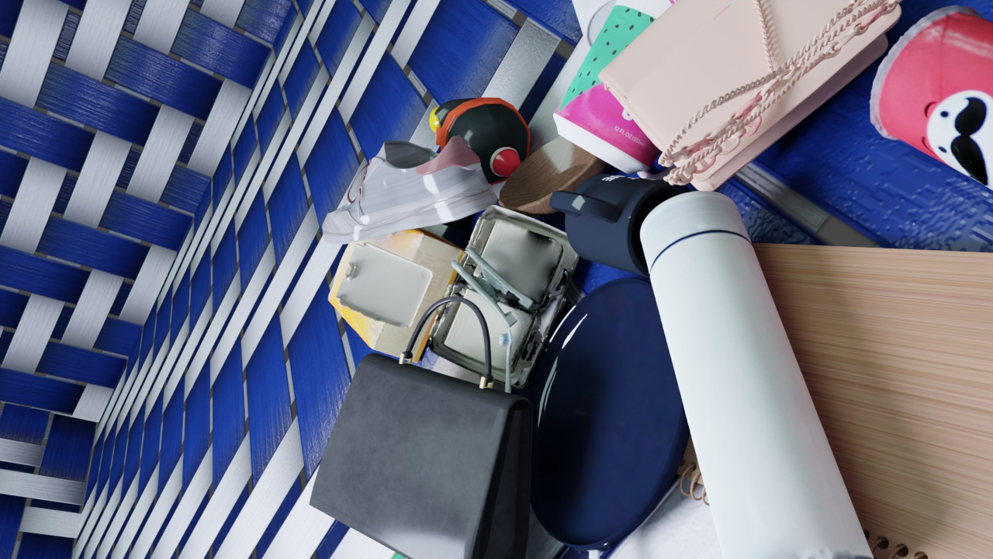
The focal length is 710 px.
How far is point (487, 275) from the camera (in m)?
0.616
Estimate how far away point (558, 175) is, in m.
0.642
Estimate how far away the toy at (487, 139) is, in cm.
74.9
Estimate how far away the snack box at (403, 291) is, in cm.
87.5
